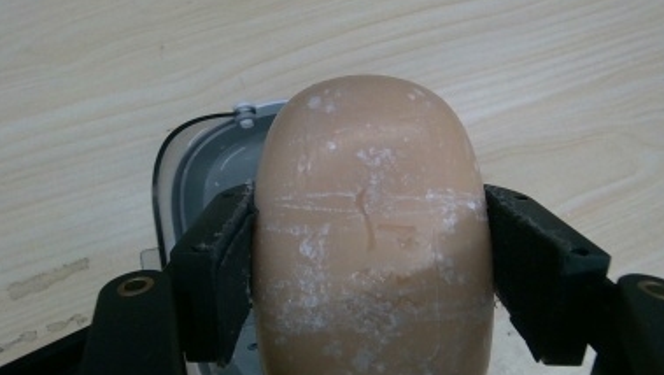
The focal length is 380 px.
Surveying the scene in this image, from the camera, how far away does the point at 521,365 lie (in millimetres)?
184

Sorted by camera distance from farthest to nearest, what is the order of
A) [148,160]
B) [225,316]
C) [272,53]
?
[272,53] → [148,160] → [225,316]

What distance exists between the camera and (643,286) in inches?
2.55

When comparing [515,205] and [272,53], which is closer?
[515,205]

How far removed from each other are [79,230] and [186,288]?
160 mm

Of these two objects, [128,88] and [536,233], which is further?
[128,88]

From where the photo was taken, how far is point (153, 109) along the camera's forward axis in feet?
0.69

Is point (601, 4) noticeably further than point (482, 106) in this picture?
Yes

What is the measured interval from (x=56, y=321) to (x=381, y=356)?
180 mm

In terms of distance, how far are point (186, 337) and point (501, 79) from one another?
0.22 metres

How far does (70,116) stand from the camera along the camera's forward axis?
207mm

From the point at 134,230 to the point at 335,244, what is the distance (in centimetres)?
15.5

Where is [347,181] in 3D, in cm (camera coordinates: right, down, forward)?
(0.3, -0.1, 8.0)

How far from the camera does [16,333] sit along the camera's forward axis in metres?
0.18

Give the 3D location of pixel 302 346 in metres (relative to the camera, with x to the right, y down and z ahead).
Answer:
(-0.006, 0.031, 0.075)

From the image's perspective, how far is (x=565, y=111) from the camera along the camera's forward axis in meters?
0.22

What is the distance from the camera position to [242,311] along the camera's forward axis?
0.08 m

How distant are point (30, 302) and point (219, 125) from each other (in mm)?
128

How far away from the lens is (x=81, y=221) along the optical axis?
0.19 metres

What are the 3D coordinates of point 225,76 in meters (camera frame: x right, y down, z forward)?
(-0.061, -0.064, 0.217)

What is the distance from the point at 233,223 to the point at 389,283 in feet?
0.11

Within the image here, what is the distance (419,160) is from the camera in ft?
0.27

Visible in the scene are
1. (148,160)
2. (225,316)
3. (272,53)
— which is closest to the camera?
(225,316)
